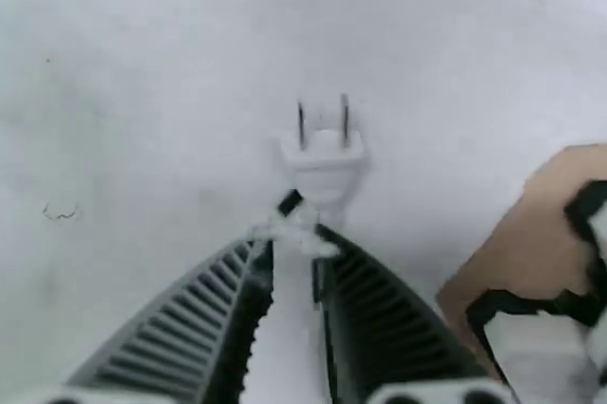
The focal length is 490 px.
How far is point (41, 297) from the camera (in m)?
0.189
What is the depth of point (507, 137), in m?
0.153
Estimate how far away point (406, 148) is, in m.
0.156
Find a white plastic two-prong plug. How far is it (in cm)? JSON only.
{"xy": [322, 156], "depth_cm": 15.7}
